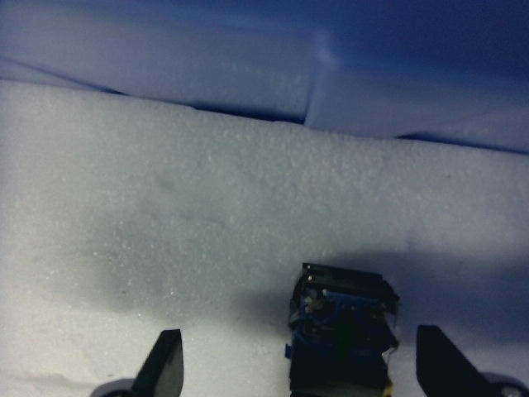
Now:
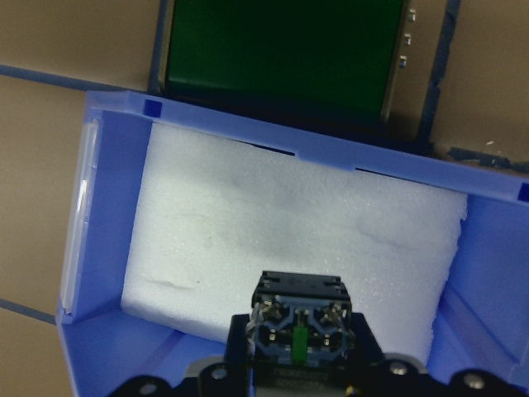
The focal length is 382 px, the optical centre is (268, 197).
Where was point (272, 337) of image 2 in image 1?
moved
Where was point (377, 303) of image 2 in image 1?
hidden
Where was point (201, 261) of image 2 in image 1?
[113, 338]
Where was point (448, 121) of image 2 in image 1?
out of view
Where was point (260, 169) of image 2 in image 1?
[211, 151]
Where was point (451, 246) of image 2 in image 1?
out of view
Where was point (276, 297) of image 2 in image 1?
moved
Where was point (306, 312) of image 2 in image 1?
moved
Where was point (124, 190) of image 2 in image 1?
out of view
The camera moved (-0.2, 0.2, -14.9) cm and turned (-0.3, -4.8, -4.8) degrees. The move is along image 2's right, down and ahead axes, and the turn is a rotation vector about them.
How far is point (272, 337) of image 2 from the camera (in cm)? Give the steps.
In image 1: it moved, so can't triangulate
Estimated depth ≈ 13.3 cm
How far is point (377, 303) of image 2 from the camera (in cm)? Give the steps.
In image 1: hidden, so can't triangulate
Estimated depth ≈ 29.9 cm
